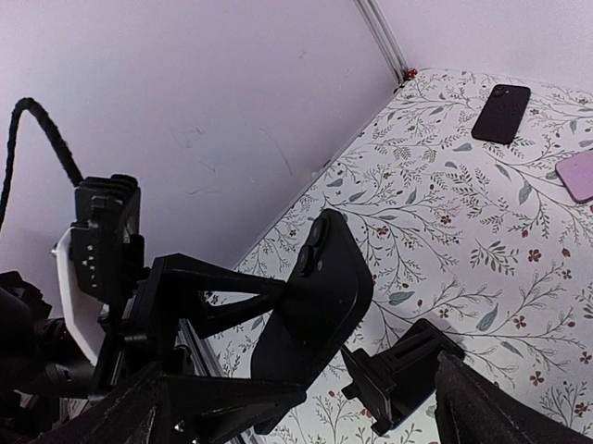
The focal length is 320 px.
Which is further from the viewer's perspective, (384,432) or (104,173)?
(104,173)

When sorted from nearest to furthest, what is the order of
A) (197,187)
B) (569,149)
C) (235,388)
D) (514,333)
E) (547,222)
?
1. (235,388)
2. (514,333)
3. (547,222)
4. (569,149)
5. (197,187)

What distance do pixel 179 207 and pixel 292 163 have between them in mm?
242

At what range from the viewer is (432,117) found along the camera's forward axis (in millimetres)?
508

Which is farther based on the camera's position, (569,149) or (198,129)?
(198,129)

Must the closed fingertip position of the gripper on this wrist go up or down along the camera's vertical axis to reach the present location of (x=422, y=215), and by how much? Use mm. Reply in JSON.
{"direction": "up", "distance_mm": 59}

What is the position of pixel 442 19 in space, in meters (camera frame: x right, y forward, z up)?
(0.272, 0.467, 0.376)

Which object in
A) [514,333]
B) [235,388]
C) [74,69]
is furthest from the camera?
[74,69]

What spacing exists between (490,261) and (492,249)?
1.6 centimetres

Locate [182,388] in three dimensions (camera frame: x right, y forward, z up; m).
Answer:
(-0.049, 0.115, -0.072)

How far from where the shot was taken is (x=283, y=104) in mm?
575

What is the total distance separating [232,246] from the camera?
0.64m

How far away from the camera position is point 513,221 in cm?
32.0

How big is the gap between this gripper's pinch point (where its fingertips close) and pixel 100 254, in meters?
0.09

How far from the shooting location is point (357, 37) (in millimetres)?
591

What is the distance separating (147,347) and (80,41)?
474 mm

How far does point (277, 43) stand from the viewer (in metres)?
0.52

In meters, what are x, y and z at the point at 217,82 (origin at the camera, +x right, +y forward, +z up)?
(-0.138, 0.496, 0.236)

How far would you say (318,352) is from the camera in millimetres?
130

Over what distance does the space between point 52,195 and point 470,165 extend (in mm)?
659

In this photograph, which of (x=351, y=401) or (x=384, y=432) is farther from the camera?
(x=351, y=401)

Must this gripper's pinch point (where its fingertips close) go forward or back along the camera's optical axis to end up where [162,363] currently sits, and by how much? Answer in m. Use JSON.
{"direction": "forward", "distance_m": 0.060}

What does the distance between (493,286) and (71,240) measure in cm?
36.6

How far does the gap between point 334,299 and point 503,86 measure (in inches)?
21.00

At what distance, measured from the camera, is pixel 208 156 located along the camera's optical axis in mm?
543

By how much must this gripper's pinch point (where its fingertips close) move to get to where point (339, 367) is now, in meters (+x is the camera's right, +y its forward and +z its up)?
(0.048, 0.251, -0.123)

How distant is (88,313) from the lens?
125 millimetres
